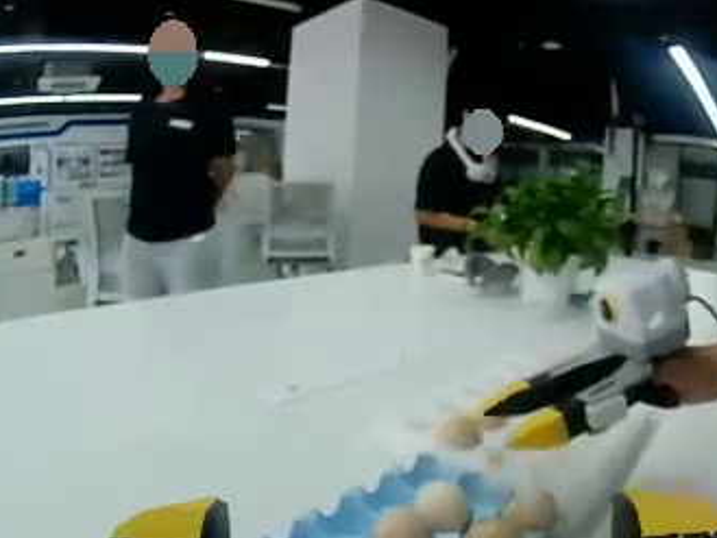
nearest pick (the surface at 280,190, the surface at 434,68)	The surface at 280,190.
est. distance the surface at 351,351 to the surface at 611,458	44.1 centimetres.
closer one (the surface at 436,160, the surface at 611,458)	The surface at 611,458.
farther-by the surface at 351,351 vs the surface at 598,526	43.0 centimetres.
